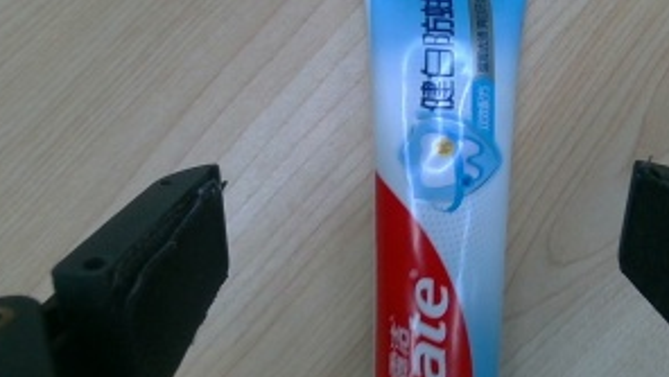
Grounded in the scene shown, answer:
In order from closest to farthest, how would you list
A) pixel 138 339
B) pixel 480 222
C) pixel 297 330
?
pixel 138 339, pixel 480 222, pixel 297 330

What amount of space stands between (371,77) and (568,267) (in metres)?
0.094

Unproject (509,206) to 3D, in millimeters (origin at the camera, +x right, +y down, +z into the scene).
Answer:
(61, 6, 167)

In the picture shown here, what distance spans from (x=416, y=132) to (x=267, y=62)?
64 millimetres

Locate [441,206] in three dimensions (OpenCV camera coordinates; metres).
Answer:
(0.032, 0.005, 0.145)

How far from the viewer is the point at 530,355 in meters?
0.168

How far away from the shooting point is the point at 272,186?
17.9 centimetres

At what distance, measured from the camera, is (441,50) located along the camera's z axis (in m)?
0.152

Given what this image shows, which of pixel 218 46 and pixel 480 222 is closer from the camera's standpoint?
pixel 480 222

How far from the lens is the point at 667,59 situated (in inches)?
6.22

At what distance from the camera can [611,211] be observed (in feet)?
0.533

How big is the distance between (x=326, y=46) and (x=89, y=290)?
0.131 metres

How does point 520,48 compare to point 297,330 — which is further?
point 297,330

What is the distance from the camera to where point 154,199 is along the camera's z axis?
8.4 centimetres

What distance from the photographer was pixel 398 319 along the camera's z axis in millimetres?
145

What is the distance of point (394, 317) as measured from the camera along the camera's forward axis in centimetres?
14.5

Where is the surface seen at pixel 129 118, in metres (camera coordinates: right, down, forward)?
(-0.075, -0.026, 0.186)

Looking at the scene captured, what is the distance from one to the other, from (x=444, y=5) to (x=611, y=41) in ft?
0.201

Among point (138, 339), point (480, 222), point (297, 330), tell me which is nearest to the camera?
point (138, 339)

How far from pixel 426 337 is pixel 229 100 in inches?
4.18

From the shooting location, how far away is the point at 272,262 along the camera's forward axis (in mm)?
180

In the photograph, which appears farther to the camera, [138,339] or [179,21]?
[179,21]

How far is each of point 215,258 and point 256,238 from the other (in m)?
0.085
